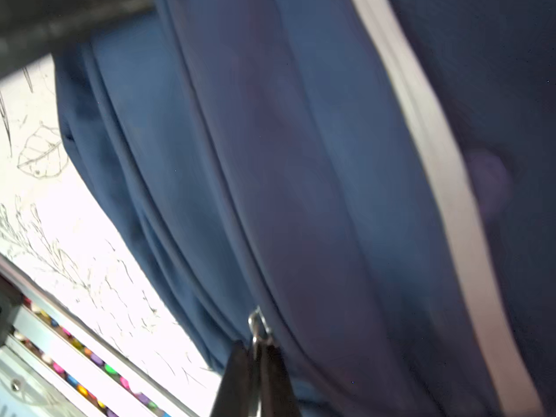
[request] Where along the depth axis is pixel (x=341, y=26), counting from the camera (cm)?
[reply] 7.0 centimetres
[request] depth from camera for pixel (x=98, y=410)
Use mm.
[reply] 245 millimetres
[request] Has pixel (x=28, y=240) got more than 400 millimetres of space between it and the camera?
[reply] no
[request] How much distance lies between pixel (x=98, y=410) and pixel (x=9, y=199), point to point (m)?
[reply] 0.182 metres
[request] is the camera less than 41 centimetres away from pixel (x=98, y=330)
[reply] yes
